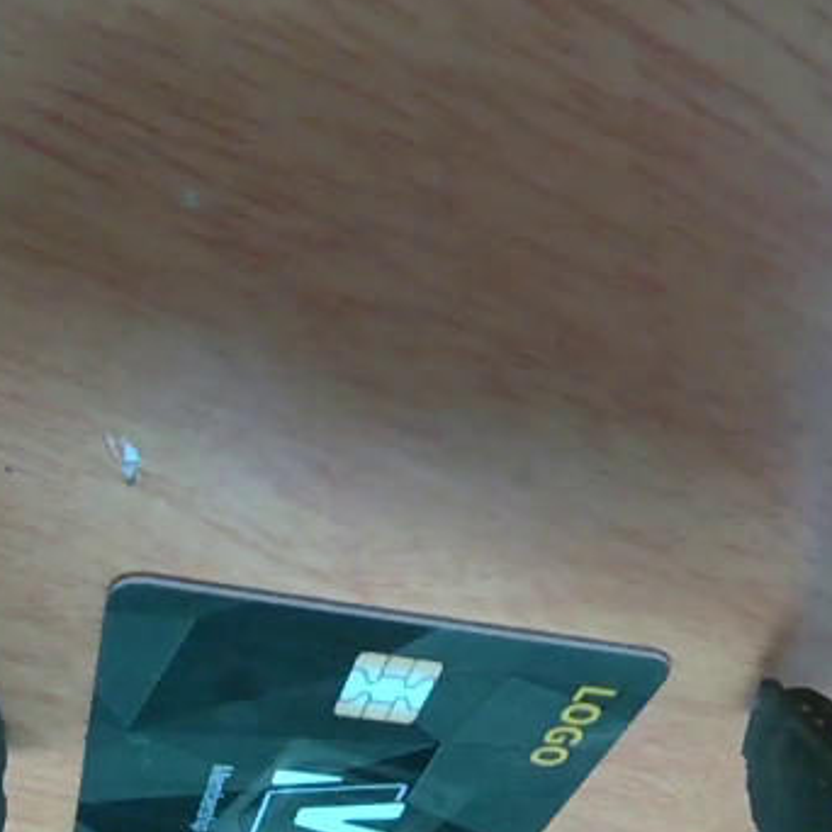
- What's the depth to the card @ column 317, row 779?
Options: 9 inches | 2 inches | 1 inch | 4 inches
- 4 inches
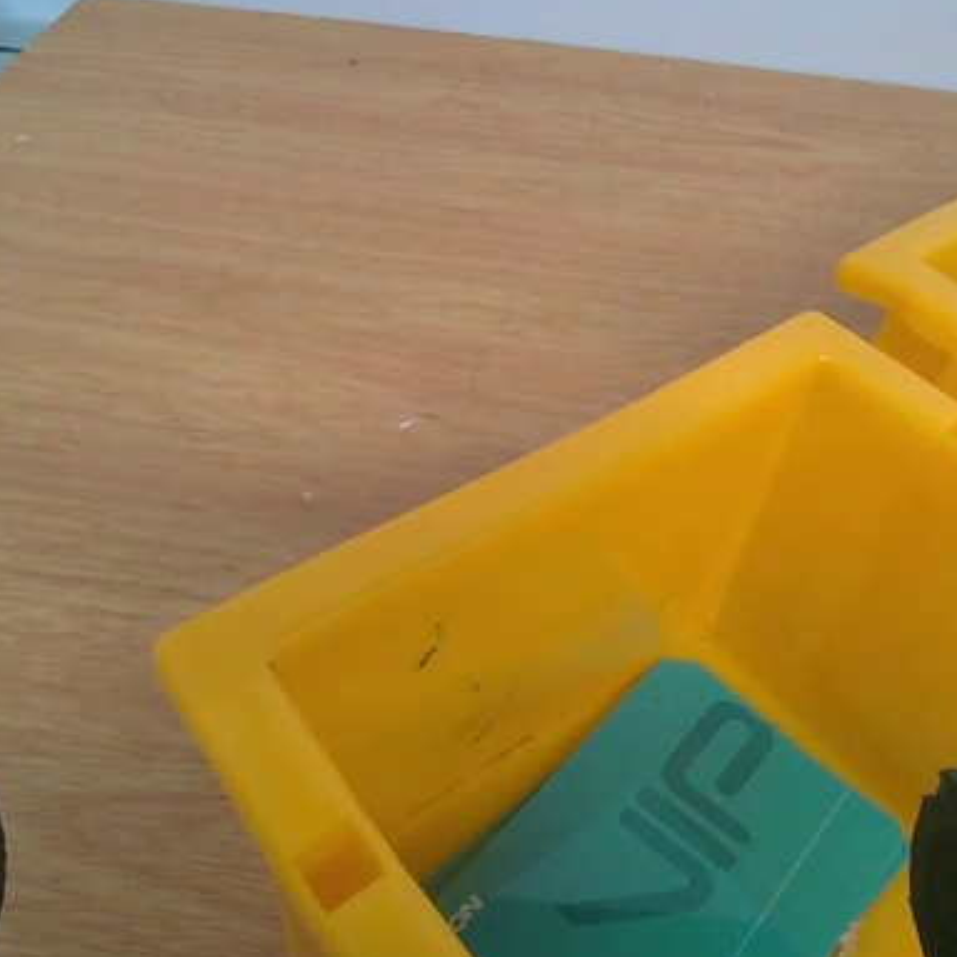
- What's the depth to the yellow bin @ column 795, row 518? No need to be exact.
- 7 inches
